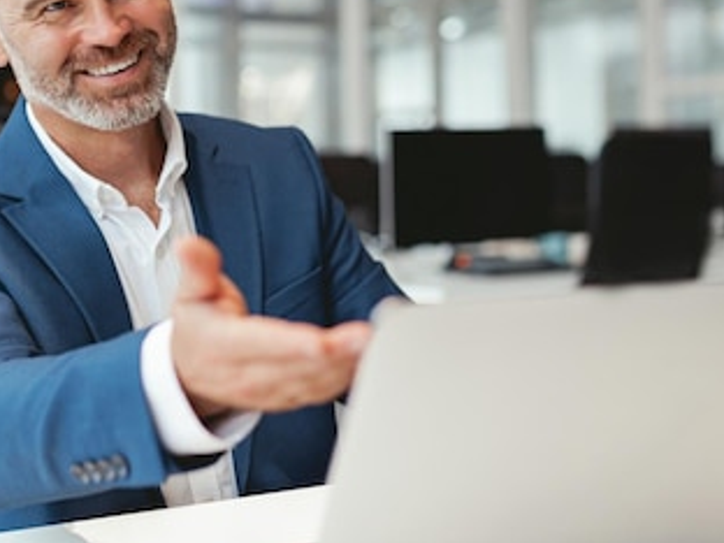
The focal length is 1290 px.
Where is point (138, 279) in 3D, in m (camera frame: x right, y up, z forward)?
(-0.25, -0.01, 1.44)

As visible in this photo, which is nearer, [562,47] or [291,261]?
[291,261]

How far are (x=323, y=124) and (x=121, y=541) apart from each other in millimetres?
7165

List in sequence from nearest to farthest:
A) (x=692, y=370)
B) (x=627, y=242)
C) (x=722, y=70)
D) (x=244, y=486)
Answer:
1. (x=692, y=370)
2. (x=244, y=486)
3. (x=627, y=242)
4. (x=722, y=70)

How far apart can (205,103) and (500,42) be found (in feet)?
7.48

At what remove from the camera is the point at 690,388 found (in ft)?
2.45

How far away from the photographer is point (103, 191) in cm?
143

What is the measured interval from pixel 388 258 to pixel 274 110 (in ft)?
11.8

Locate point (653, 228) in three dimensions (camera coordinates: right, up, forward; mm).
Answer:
(885, 134, 3997)

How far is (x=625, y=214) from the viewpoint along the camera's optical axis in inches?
154

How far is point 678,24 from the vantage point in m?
9.20

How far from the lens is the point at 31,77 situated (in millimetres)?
1386

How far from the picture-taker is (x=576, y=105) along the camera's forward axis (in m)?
9.14

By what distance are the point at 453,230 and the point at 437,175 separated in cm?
20

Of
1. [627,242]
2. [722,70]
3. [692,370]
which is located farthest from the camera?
[722,70]

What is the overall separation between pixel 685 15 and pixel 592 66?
0.73 metres

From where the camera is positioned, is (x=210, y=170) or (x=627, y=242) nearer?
(x=210, y=170)

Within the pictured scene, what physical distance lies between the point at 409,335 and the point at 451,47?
26.7 feet

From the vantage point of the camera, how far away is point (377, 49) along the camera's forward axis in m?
8.25

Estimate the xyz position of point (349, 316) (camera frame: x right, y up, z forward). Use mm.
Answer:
(-16, -55, 1593)

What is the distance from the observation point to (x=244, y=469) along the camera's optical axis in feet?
4.44

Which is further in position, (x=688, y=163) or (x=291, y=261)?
(x=688, y=163)

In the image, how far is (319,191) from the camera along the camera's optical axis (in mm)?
1579
